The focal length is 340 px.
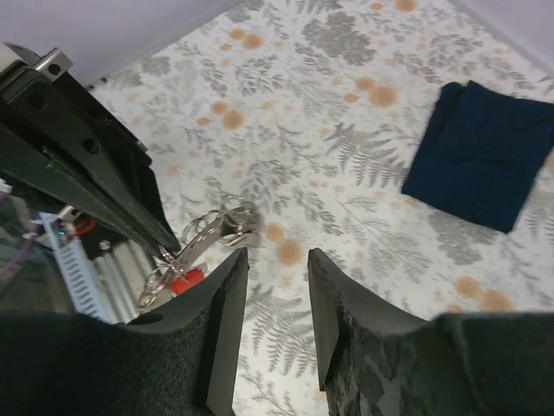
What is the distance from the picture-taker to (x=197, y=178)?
0.57m

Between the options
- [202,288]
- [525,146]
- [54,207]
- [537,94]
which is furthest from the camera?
[537,94]

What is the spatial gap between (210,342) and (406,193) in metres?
0.48

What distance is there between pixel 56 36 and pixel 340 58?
0.53 m

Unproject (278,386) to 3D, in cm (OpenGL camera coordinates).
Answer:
(-0.2, -23.1, -44.8)

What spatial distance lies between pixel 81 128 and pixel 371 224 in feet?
1.34

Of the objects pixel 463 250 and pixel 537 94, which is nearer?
pixel 463 250

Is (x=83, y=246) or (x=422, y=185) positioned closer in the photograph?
(x=422, y=185)

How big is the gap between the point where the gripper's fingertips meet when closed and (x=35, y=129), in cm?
14.7

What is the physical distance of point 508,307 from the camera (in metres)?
0.45

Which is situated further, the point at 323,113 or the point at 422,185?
the point at 323,113

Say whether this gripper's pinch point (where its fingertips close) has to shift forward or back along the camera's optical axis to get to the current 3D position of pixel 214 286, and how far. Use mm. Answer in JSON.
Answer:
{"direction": "back", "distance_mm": 52}

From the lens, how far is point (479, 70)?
1.881ft

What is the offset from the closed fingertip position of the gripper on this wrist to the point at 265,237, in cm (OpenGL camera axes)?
(-2.2, -2.1, -37.1)

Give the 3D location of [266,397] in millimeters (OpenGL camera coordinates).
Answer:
(-18, -245, -446)

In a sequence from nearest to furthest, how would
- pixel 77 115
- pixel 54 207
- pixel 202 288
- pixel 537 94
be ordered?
pixel 202 288 < pixel 77 115 < pixel 54 207 < pixel 537 94

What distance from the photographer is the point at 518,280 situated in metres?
0.45

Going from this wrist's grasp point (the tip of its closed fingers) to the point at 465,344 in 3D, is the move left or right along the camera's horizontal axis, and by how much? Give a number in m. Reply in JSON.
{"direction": "right", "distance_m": 0.018}

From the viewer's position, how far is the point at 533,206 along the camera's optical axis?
484 mm

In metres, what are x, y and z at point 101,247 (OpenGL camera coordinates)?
(-0.287, -0.057, -0.541)

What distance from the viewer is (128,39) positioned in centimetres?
70.0

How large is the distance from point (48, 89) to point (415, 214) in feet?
1.52

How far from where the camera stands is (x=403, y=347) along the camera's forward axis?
1.70 inches

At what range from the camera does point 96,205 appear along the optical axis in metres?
0.20

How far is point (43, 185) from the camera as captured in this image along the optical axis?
0.612 ft

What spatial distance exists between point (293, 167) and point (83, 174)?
387 mm

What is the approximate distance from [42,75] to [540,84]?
681 mm
